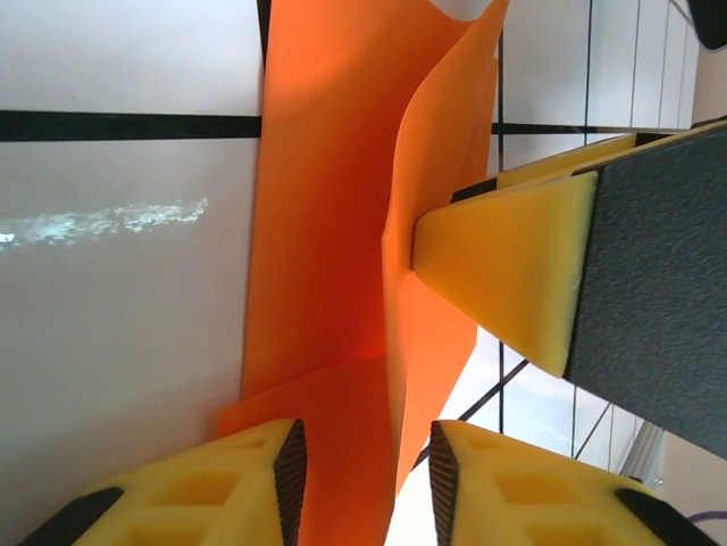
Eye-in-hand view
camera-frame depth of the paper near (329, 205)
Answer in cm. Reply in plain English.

Looking through the camera, the paper near (329, 205) is about 10.2cm away.

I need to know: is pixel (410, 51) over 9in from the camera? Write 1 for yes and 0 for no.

0

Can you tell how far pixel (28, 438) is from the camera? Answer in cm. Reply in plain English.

The distance from the camera to pixel (28, 438) is 6.4cm.

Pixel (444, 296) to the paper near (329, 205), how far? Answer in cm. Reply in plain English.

As the crow flies, pixel (444, 296) to the paper near (329, 205) is 3.3cm.

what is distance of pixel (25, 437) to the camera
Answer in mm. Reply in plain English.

From the viewpoint of this photo, pixel (25, 437) is 63mm away.

